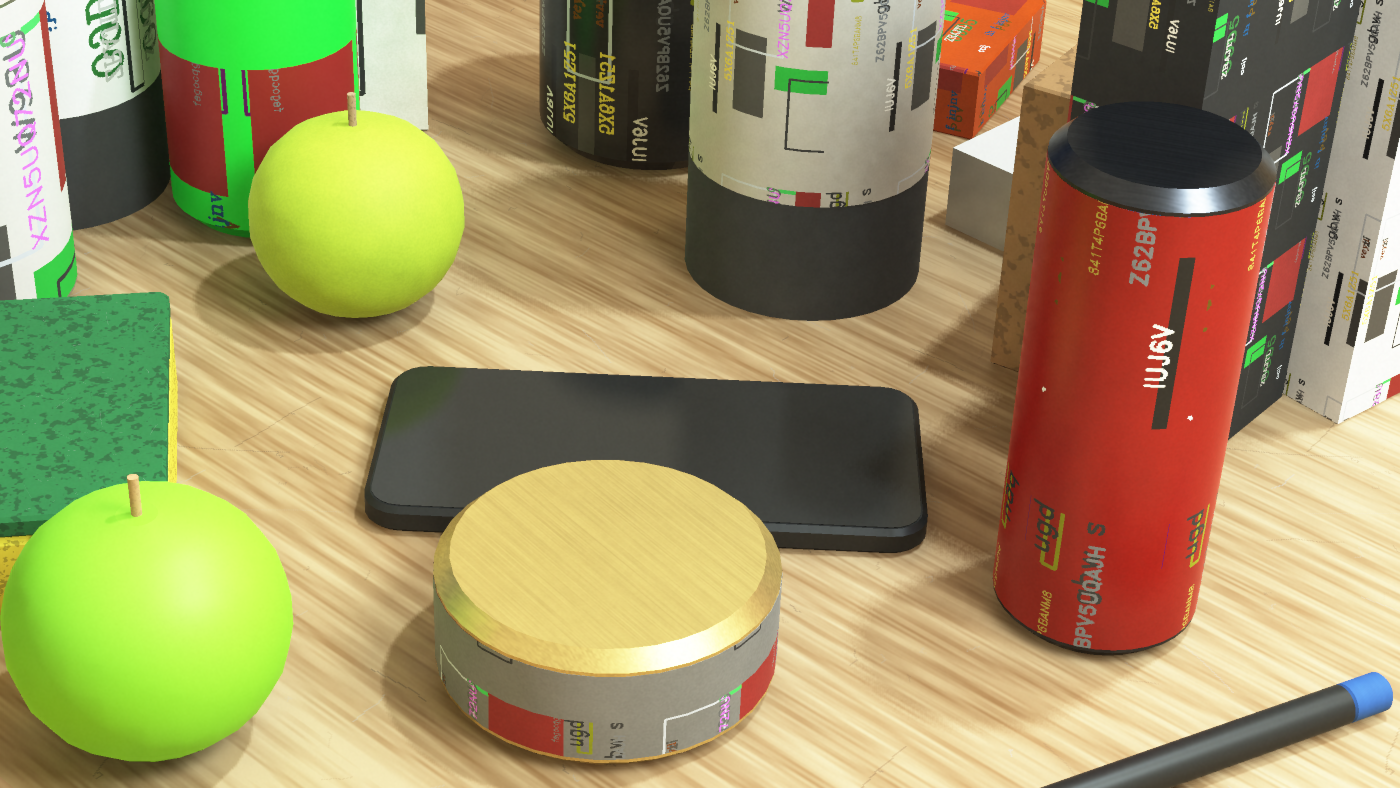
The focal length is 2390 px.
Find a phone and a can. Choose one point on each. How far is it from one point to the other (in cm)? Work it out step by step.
Phone: at (705, 429), depth ~ 67.6 cm
Can: at (1129, 372), depth ~ 56.0 cm
Offset in the image plane ~ 10.0 cm
Depth offset = 67.6 - 56.0 = 11.6 cm
Distance = sqrt(offset in the image plane**2 + depth offset**2) = sqrt(10.0**2 + 11.6**2) = 15.3 cm
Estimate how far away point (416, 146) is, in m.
0.714
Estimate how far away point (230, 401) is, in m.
0.694
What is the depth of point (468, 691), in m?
0.570
